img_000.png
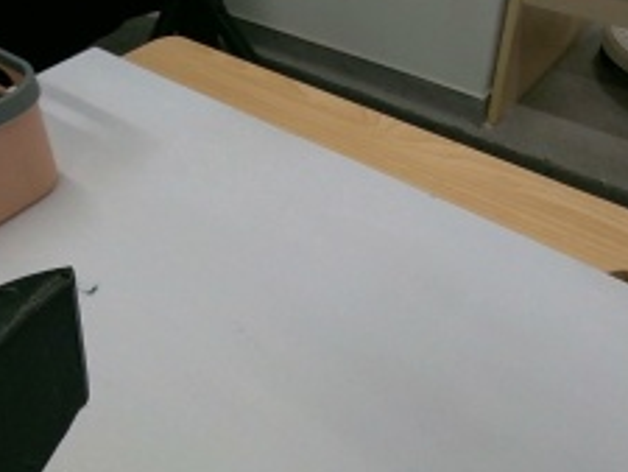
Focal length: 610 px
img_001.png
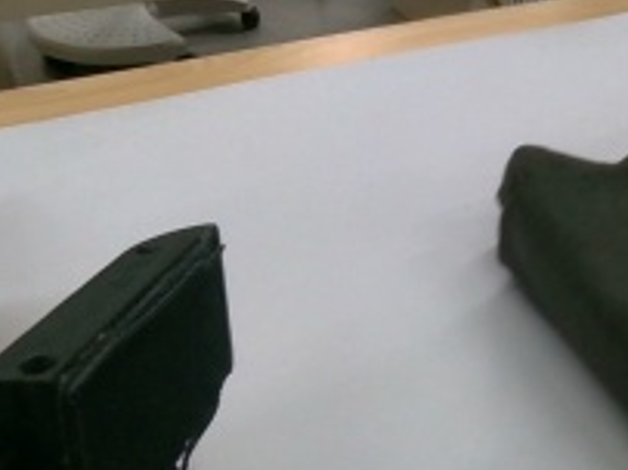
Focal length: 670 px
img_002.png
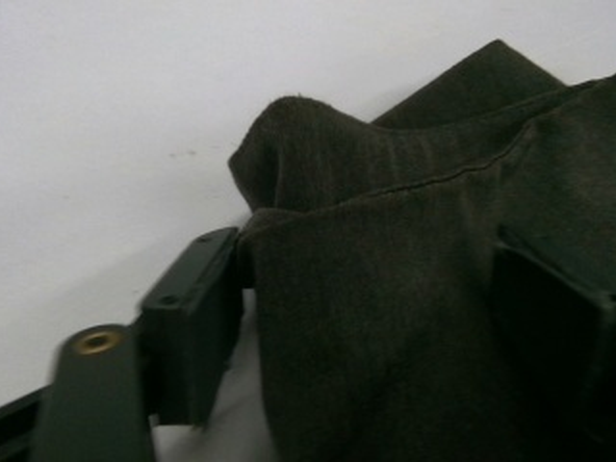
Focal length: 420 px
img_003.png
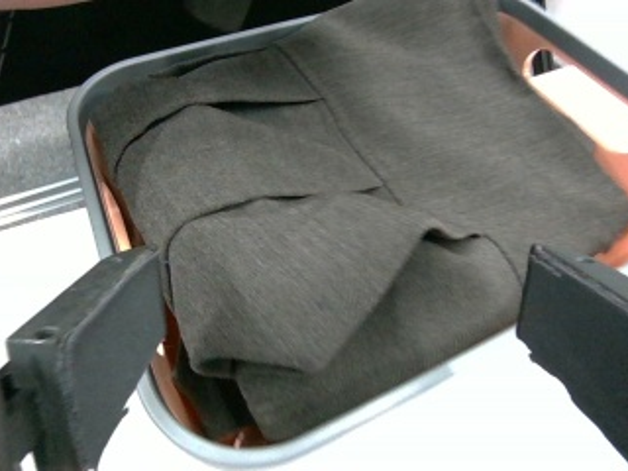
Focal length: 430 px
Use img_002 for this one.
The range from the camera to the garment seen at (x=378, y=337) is 0.09 m.
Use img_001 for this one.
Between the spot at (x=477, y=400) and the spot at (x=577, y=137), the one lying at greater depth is the spot at (x=577, y=137).
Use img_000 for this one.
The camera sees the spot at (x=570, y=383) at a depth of 0.32 m.
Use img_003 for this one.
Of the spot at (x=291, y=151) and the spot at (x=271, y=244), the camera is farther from the spot at (x=291, y=151).
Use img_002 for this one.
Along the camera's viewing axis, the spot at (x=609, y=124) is 0.14 m out.
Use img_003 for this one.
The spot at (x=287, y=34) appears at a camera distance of 0.23 m.
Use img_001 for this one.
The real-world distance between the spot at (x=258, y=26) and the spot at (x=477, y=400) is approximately 2.01 m.
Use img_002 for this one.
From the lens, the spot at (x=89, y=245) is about 0.12 m away.
